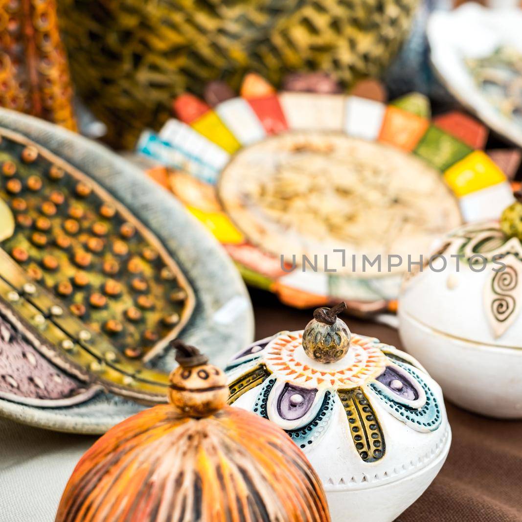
- Find the distance between the spot at [8, 312] and the camera.
- ~59.2 cm.
- Depth estimate for the white ceramic lidded pot at [510, 315], please.
- ~61.1 cm.
- Check whether the distance from the camera to the ceramic lid knob at [196, 383] exceeds 100 cm. True or false?
- False.
- please estimate depth for the spot at [459, 327]
- ~61.8 cm.
- Camera distance of the spot at [172, 10]?
- ~84.4 cm.
- Distance of the spot at [133, 105] from the lens?
- ~89.0 cm.
